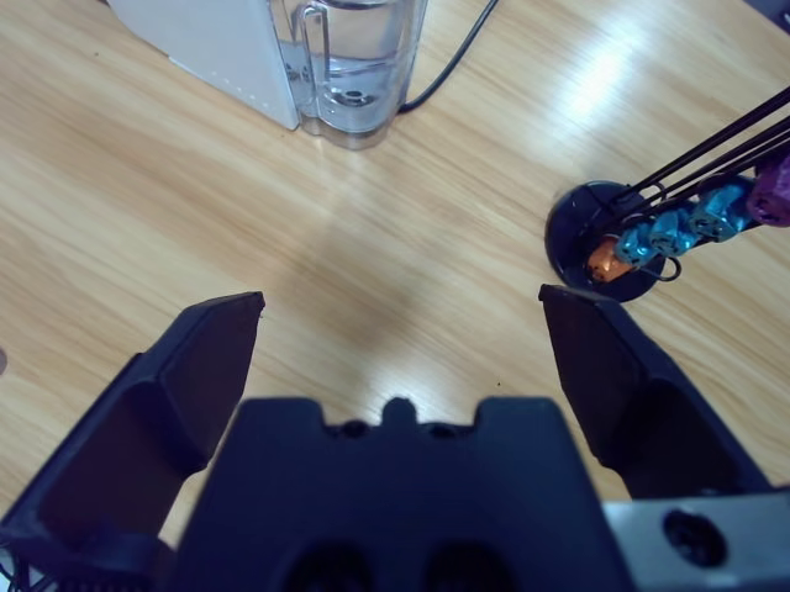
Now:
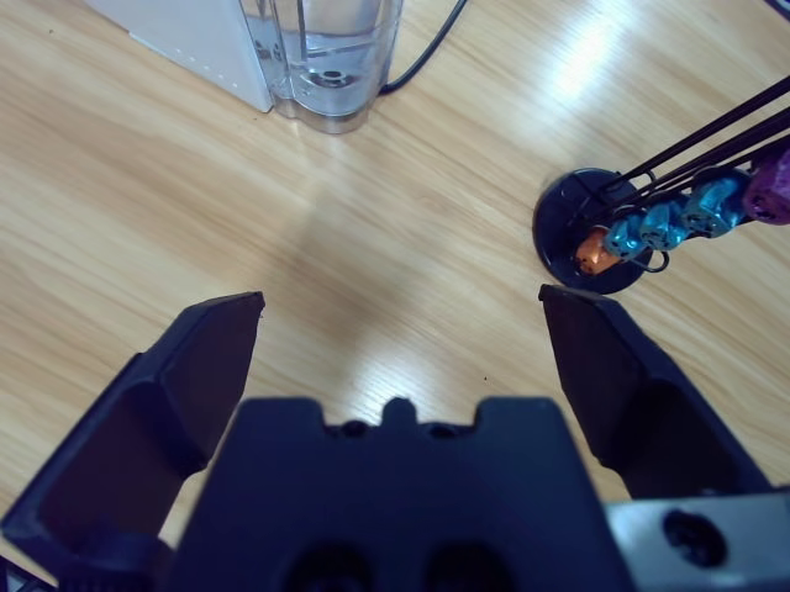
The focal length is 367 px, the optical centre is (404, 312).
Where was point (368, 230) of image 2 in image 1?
[385, 238]
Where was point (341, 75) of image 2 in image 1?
[362, 95]
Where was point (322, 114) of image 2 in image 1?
[344, 130]
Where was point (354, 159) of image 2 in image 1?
[374, 173]
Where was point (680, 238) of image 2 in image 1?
[689, 244]
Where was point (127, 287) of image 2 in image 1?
[160, 290]
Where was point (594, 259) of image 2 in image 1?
[606, 267]
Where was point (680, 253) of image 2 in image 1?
[693, 264]
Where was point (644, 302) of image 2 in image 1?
[658, 312]
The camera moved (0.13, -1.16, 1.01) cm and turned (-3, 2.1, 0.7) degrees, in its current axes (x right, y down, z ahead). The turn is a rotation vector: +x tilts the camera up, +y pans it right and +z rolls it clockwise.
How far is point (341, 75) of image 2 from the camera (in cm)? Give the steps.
In image 1: (362, 95)
Lens distortion: small
Without the rotation = (362, 95) rotated by (3, -2.1, -0.7) degrees = (344, 68)
Disparity in y = 68 - 75 = -7 px, too small to triangulate
Depth ≈ 23.3 cm
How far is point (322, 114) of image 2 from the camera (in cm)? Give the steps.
In image 1: (344, 130)
Lens distortion: small
Without the rotation = (344, 130) rotated by (3, -2.1, -0.7) degrees = (326, 105)
Disparity in y = 105 - 114 = -9 px, too small to triangulate
Depth ≈ 27.3 cm
